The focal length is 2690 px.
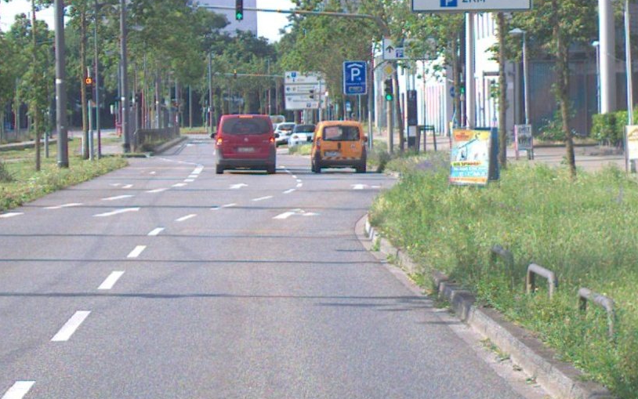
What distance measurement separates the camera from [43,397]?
1518 centimetres

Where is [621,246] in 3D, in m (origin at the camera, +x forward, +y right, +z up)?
(26.08, 2.94, -0.45)

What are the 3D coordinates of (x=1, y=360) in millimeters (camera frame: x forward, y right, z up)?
(17554, -2073, -1045)

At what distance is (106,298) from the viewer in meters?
23.8

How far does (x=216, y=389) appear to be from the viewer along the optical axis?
15.9 meters

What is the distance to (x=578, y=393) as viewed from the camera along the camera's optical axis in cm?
1483

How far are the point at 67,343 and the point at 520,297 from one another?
3484 mm

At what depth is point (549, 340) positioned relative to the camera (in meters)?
17.7

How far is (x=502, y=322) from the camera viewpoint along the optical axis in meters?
19.9

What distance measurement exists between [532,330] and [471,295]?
413cm

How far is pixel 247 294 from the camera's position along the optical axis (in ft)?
81.4

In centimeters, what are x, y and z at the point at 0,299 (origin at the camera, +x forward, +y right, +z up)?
(2356, -280, -87)

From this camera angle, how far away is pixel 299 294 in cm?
2478

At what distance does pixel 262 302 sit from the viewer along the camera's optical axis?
23.5 meters
